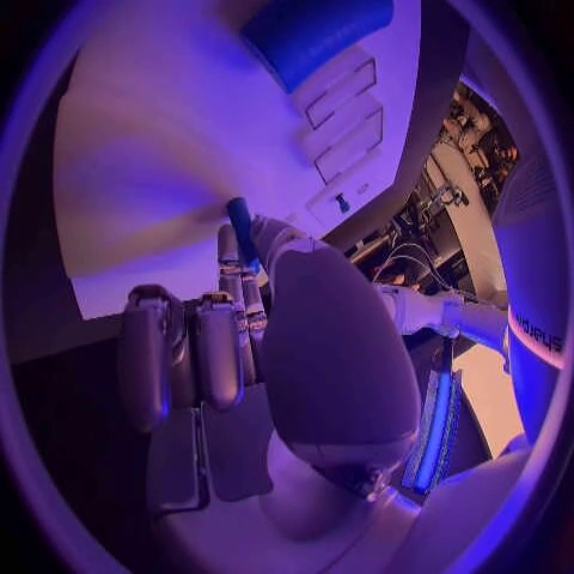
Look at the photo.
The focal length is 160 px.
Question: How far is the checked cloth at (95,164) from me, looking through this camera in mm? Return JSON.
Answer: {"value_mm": null}

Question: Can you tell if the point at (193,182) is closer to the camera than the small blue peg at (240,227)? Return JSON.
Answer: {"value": true}

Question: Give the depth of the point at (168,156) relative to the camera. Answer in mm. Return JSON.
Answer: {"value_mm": 68}

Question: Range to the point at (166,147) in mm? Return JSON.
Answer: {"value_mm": 63}

